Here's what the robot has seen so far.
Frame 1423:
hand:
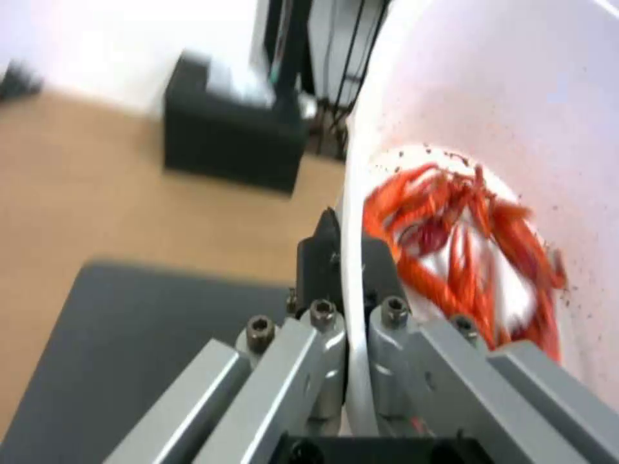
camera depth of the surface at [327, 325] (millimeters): 99
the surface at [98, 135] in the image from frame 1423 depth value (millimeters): 474
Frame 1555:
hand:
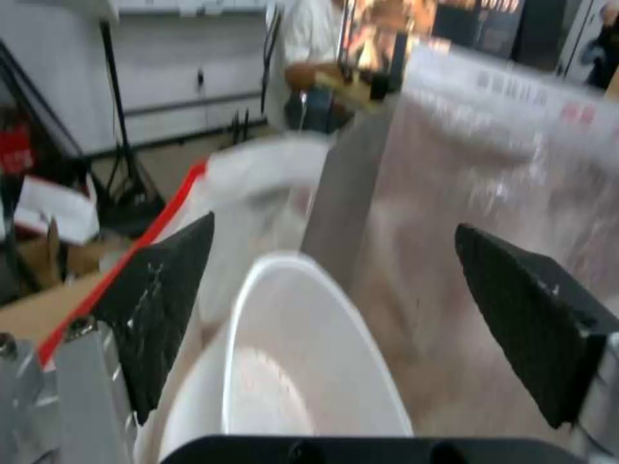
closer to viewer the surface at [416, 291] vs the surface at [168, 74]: surface at [416, 291]
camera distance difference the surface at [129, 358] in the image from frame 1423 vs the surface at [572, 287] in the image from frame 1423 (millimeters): 82
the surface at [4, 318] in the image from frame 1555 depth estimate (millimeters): 447
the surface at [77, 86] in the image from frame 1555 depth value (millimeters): 2193
